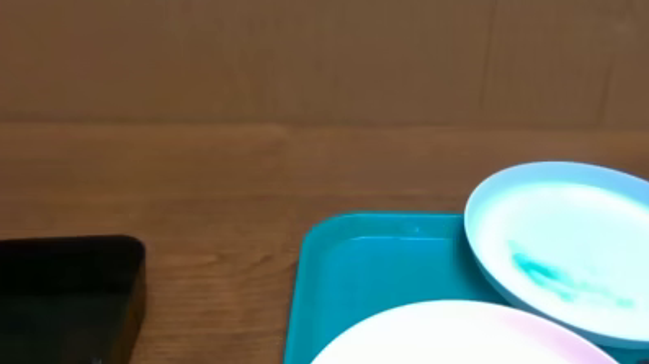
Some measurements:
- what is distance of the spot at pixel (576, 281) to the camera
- Somewhere near 352 mm.
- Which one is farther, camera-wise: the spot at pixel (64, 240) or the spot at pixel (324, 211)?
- The more distant is the spot at pixel (324, 211).
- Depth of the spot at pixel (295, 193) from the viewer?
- It's roughly 480 mm from the lens.
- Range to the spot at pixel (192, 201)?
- Around 472 mm.
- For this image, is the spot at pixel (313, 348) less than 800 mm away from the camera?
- Yes
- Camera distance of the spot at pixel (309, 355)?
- That's 311 mm.
